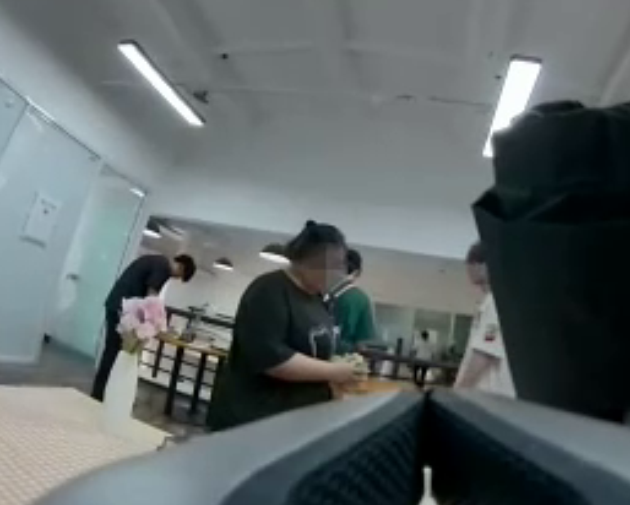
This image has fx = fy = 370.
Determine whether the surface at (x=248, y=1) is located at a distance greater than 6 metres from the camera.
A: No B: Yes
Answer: A: No
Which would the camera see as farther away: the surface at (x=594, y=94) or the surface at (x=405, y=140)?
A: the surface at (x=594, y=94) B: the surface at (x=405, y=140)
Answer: B: the surface at (x=405, y=140)
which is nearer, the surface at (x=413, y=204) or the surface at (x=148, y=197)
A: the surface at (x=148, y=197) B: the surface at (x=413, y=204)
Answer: B: the surface at (x=413, y=204)
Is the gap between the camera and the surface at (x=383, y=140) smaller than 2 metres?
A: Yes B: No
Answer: B: No
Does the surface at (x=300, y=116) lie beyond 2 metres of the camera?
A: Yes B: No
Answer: A: Yes
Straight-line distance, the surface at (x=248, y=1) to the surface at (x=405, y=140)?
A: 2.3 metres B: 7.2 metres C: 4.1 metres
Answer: A: 2.3 metres
